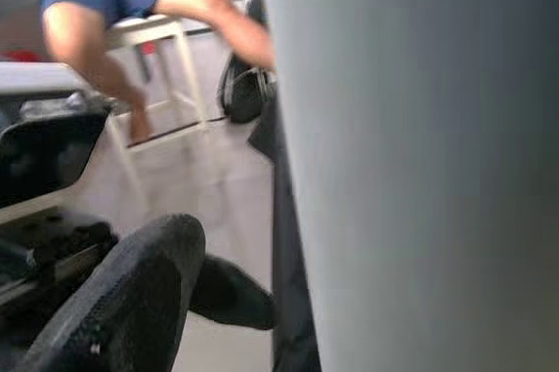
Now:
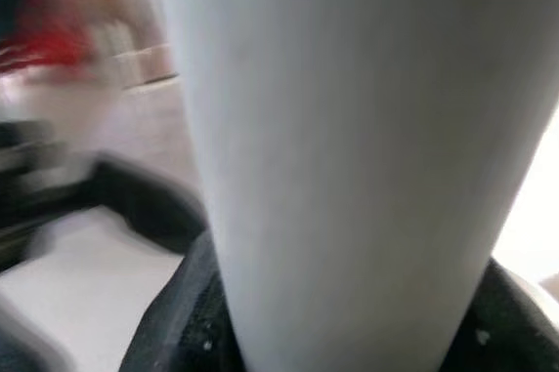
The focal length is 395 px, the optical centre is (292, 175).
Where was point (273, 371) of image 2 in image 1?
out of view
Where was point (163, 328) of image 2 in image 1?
on the gripper
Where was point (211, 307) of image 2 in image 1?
on the gripper
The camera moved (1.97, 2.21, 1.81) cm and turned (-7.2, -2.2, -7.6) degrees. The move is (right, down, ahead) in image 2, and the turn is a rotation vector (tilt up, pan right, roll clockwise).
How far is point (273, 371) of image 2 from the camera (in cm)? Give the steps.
In image 1: out of view, so can't triangulate
Depth ~ 6.0 cm
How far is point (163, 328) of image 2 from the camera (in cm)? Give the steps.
In image 1: it moves with the camera, so can't triangulate
Depth ~ 5.9 cm
